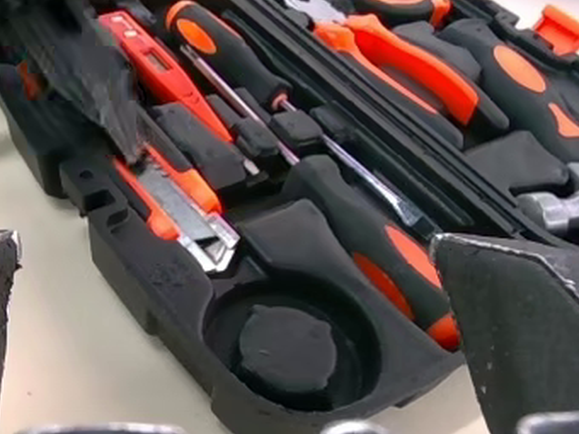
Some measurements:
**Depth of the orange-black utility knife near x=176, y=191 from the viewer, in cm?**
25.3 cm

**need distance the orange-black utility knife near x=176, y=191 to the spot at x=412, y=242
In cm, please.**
9.2 cm

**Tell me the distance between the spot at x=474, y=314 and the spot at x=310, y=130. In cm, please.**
21.0 cm

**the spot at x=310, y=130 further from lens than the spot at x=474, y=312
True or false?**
True

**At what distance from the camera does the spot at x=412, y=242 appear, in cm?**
26.6 cm

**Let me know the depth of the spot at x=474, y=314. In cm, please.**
9.5 cm

